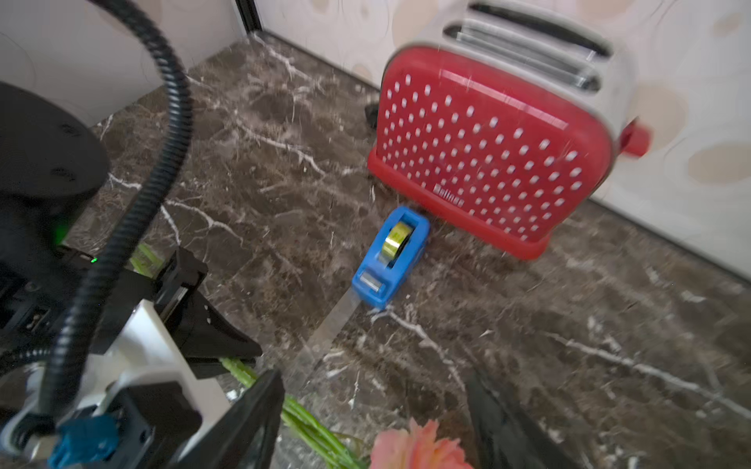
To set a sponge in the same half of the image as the toaster, should the robot put it in the left or right half?
1) left
2) right
2) right
Scanning the gripper right-to-left across the camera view, does it line up with the toaster before or after crossing where it is now?
1) before
2) after
1) before
